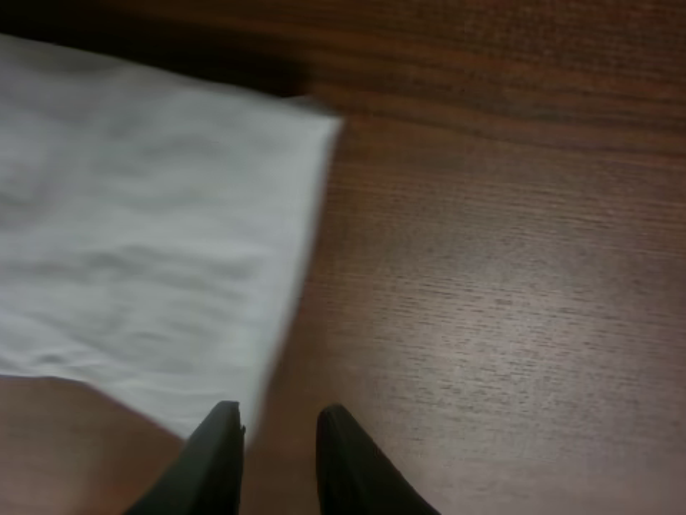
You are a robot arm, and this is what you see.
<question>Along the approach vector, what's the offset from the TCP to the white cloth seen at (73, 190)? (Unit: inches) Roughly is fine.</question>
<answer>5 inches</answer>
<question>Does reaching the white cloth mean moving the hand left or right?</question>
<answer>Left</answer>
